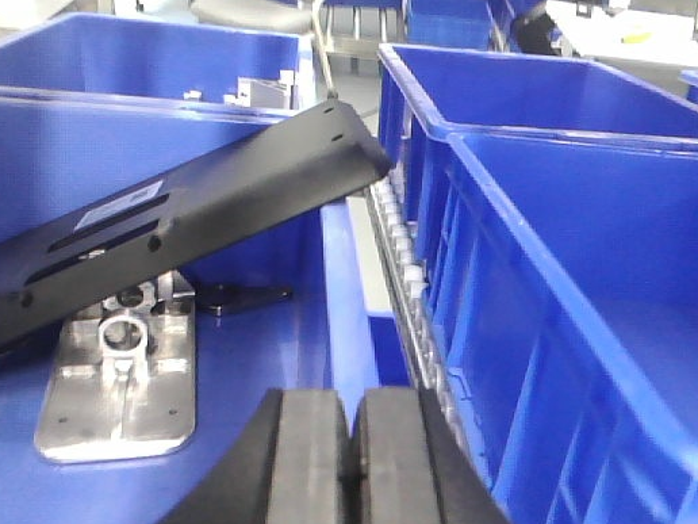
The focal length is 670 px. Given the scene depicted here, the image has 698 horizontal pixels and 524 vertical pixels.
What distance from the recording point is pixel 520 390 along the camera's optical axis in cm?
40.4

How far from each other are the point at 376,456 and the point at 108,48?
0.908 meters

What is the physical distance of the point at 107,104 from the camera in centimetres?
53.9

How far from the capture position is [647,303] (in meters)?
0.695

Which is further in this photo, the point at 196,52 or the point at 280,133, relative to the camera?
the point at 196,52

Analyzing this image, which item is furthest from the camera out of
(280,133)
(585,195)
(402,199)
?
(402,199)

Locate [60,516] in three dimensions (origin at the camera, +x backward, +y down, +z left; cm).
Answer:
(-38.2, 14.3, 16.3)

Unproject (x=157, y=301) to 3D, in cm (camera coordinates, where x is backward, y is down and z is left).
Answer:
(-54.2, 3.2, 15.5)

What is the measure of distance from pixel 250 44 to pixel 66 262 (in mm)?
563

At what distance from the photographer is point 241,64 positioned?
92.4cm

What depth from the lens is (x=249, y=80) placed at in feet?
2.917

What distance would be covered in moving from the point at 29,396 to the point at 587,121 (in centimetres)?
82.8

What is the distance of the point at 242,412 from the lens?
1.531ft

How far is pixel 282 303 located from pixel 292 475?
19.67 inches

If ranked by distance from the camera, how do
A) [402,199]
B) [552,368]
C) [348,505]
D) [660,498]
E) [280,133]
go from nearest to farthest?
[348,505], [660,498], [552,368], [280,133], [402,199]

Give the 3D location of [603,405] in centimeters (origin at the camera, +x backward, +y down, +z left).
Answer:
(-29.0, 6.1, -10.8)

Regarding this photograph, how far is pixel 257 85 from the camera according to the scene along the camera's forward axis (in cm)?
87.3

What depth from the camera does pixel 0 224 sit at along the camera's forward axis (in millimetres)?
568

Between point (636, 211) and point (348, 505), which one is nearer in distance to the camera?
point (348, 505)

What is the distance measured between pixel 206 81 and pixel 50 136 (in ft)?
1.343

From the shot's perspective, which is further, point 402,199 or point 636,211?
point 402,199

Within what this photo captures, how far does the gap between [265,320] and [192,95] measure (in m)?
0.466

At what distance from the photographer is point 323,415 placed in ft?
0.340
